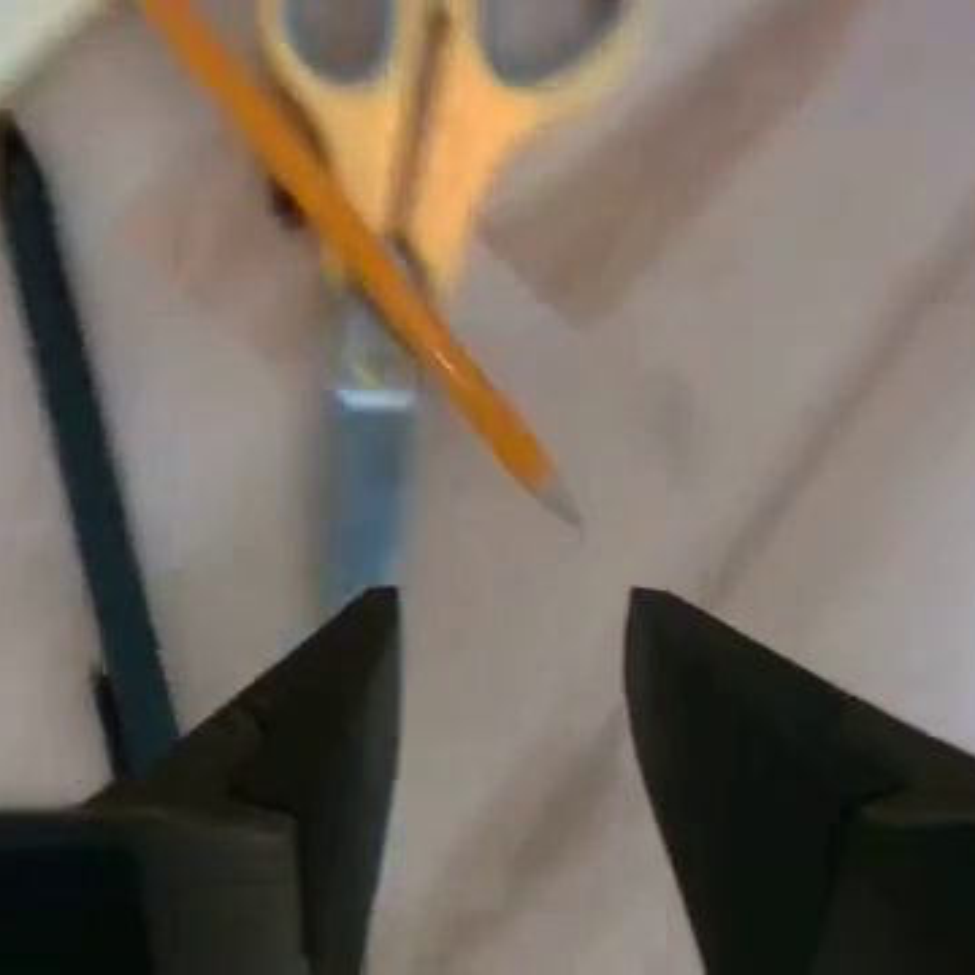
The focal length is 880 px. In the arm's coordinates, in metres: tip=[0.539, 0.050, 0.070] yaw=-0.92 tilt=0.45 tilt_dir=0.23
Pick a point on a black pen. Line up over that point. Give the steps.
Black pen: at (85, 488)
Spot straight below the gripper: (426, 596)
Error right in the image ≈ -0.066 m
Error up in the image ≈ 0.021 m
Image right, in the arm's axes = (cos(yaw), sin(yaw)) = (cos(-0.92), sin(-0.92)) = (0.606, -0.796)
Image up, in the arm's axes = (-sin(yaw), cos(yaw)) = (0.796, 0.606)
Move = error right · image right + error up · image up = -0.066 · (0.606, -0.796) + 0.021 · (0.796, 0.606) = (-0.023, 0.065) m
Goal = tip + move = (0.539, 0.050) + (-0.023, 0.065) = (0.516, 0.115) m
Distance to move = √((-0.023)² + 0.065²) = 0.069 m
Lined up before the move (within 0.02 m)? 0.069 ≥ 0.02, so no
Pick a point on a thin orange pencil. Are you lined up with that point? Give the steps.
Thin orange pencil: at (369, 272)
Spot straight below the gripper: (426, 596)
Error right in the image ≈ -0.013 m
Error up in the image ≈ 0.065 m
Image right, in the arm's axes = (cos(yaw), sin(yaw)) = (cos(-0.92), sin(-0.92)) = (0.606, -0.796)
Image up, in the arm's axes = (-sin(yaw), cos(yaw)) = (0.796, 0.606)
Move = error right · image right + error up · image up = -0.013 · (0.606, -0.796) + 0.065 · (0.796, 0.606) = (0.044, 0.050) m
Goal = tip + move = (0.539, 0.050) + (0.044, 0.050) = (0.583, 0.100) m
Distance to move = √(0.044² + 0.050²) = 0.067 m
Lined up (within 0.02 m)? 0.067 ≥ 0.02, so no
